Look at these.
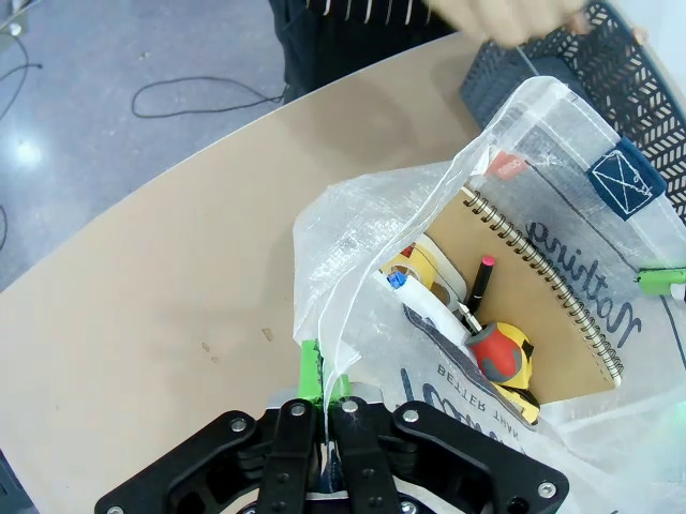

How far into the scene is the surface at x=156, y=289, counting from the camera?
34.3 centimeters
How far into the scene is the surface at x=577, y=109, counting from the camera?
15.3 centimeters
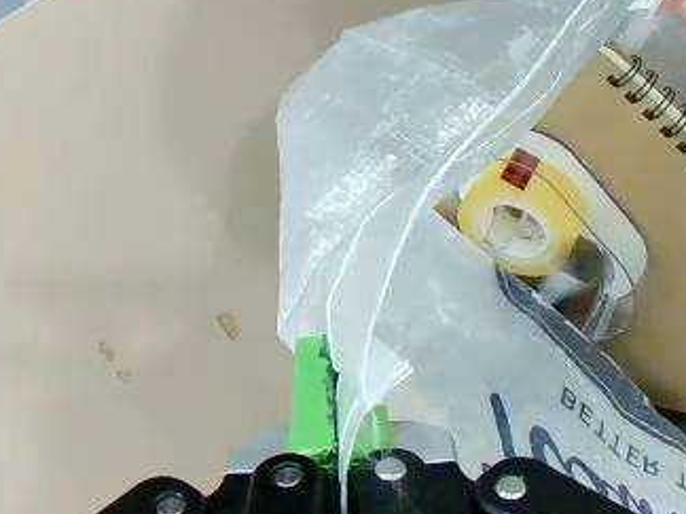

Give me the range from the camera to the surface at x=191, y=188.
35.9 centimeters
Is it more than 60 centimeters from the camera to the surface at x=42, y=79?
no
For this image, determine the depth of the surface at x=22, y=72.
35.5 centimeters
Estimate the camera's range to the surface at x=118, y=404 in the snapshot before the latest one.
32.2 centimeters
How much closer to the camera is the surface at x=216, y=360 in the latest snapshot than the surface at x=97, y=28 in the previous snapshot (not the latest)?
97.4 centimeters
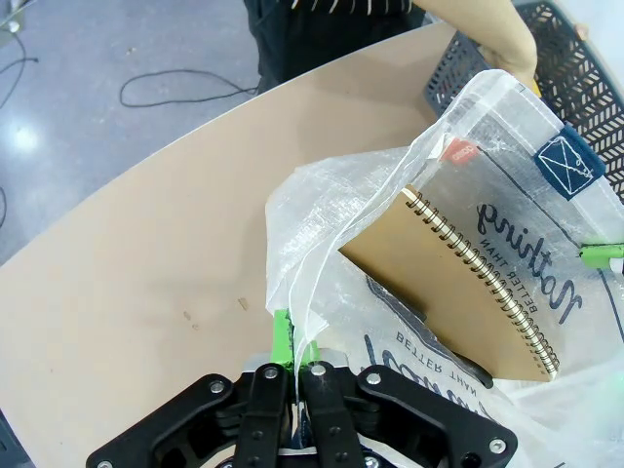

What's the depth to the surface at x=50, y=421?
30.1 centimeters
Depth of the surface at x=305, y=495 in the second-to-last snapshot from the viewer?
10.4 centimeters
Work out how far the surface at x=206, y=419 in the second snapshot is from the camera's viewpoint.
35.4 centimeters
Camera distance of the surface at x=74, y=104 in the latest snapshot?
125.7 centimeters
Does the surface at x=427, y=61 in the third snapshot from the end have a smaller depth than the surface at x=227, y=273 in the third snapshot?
no
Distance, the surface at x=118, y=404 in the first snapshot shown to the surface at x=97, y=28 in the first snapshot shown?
185.5 centimeters
